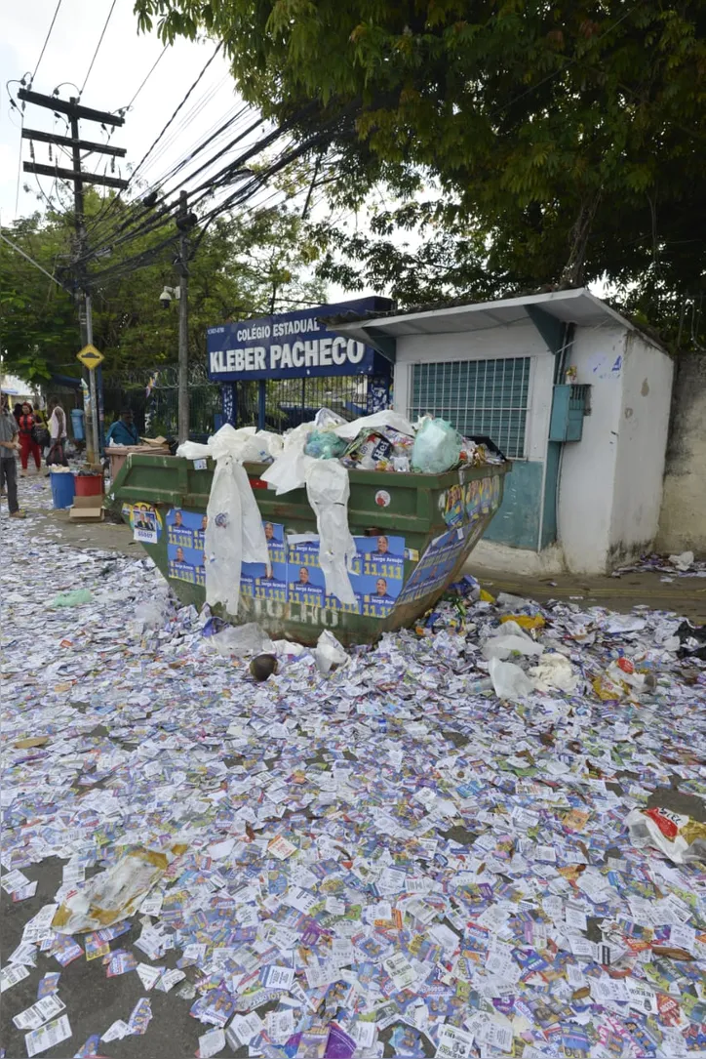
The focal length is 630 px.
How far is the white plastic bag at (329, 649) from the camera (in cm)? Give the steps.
Edges: (322, 632), (343, 665)
Physical size ≈ 23.4 cm
Size in the image = √((343 - 322)² + (665 - 632)²) = 39 px
Depth = focal length × physical size / size in the image = 630 × 23.4 / 39 = 378.0 cm
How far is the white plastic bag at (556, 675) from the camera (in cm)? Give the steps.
Edges: (528, 672), (575, 672)
Physical size ≈ 26.5 cm
Size in the image = 575 - 528 = 47 px
Depth = focal length × physical size / size in the image = 630 × 26.5 / 47 = 355.2 cm
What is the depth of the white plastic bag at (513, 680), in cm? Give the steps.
Edges: (490, 681), (533, 681)
Physical size ≈ 23.5 cm
Size in the image = 533 - 490 = 43 px
Depth = focal length × physical size / size in the image = 630 × 23.5 / 43 = 344.3 cm
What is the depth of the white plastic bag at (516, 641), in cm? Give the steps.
Edges: (482, 652), (544, 647)
Physical size ≈ 38.1 cm
Size in the image = √((544 - 482)² + (652 - 647)²) = 62 px
Depth = focal length × physical size / size in the image = 630 × 38.1 / 62 = 387.1 cm
